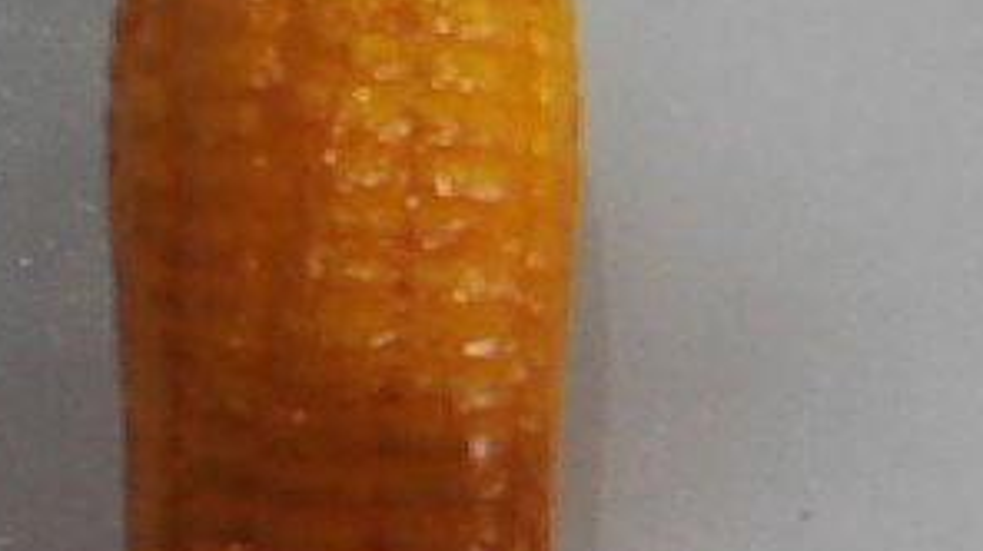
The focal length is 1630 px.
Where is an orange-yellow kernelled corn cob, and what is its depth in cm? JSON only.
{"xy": [343, 61], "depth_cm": 13.1}
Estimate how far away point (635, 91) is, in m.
0.18
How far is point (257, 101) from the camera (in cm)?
13.2
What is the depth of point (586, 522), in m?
0.18
